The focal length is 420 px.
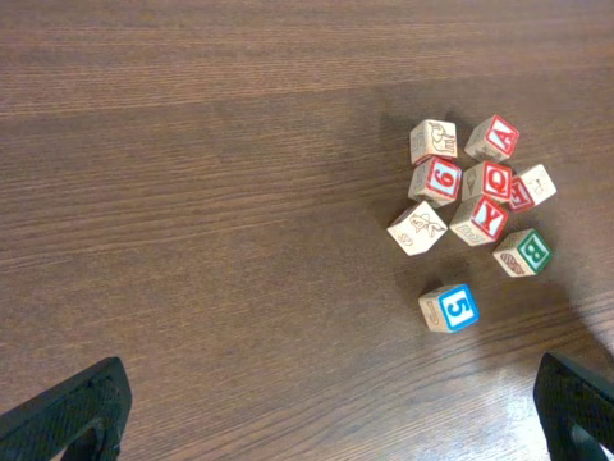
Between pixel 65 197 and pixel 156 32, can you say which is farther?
pixel 156 32

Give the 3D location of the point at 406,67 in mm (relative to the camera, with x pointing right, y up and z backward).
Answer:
(95, 155, -389)

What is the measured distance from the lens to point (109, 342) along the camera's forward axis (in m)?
0.286

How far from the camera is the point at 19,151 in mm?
295

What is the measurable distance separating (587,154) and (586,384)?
0.449 m

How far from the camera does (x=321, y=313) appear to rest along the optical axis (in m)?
0.324

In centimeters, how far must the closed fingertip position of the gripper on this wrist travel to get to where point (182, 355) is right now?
22.6

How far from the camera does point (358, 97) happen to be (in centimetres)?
37.0

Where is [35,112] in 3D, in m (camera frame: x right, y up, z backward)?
(-0.190, 0.083, -0.303)

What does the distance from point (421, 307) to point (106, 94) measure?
0.297m

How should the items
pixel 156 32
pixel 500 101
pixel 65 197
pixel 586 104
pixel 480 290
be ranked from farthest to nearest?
pixel 586 104 → pixel 500 101 → pixel 480 290 → pixel 156 32 → pixel 65 197

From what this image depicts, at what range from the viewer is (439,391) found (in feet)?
1.100

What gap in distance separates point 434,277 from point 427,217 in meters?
0.059

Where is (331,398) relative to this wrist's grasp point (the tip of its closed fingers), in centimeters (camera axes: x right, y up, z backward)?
(1.4, -9.4, -21.8)

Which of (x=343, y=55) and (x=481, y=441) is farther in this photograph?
(x=343, y=55)

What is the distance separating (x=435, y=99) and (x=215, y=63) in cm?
20.4

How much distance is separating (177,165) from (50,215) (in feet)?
0.294

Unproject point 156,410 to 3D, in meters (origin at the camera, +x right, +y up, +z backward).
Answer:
(-0.100, -0.121, -0.285)

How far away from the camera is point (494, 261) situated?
1.224 feet

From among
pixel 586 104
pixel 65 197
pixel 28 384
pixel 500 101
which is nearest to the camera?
pixel 28 384

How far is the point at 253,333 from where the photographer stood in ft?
1.014

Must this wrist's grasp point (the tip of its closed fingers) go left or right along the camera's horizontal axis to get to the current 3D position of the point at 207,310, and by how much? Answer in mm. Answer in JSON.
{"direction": "left", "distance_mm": 77}

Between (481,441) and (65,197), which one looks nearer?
(65,197)

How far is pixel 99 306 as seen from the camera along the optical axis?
0.288 meters

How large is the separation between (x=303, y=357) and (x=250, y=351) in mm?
41

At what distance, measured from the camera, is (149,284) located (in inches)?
11.75

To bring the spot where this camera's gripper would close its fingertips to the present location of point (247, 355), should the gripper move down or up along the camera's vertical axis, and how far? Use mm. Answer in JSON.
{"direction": "down", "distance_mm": 57}
